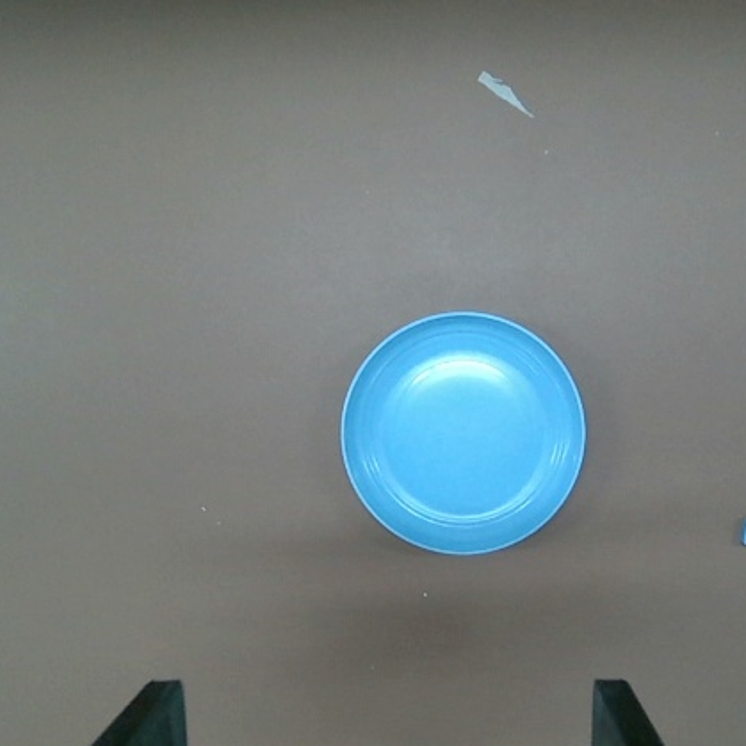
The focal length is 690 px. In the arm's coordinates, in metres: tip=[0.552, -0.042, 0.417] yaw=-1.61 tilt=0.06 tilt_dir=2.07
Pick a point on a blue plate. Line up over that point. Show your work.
Blue plate: pixel (462, 417)
Spot straight below the gripper: (449, 449)
Error right in the picture ≈ 0.011 m
Error up in the picture ≈ 0.026 m
Picture right, in the arm's axes = (cos(yaw), sin(yaw)) = (cos(-1.61), sin(-1.61)) = (-0.039, -0.999)
Picture up, in the arm's axes = (-sin(yaw), cos(yaw)) = (0.999, -0.039)
Move = error right × picture right + error up × picture up = 0.011 × (-0.039, -0.999) + 0.026 × (0.999, -0.039) = (0.026, -0.012) m
Goal = tip + move = (0.552, -0.042) + (0.026, -0.012) = (0.578, -0.054) m
Length of the move = √(0.026² + (-0.012)²) = 0.029 m
Lined up to begin with (within 0.02 m)? 0.029 ≥ 0.02, so no
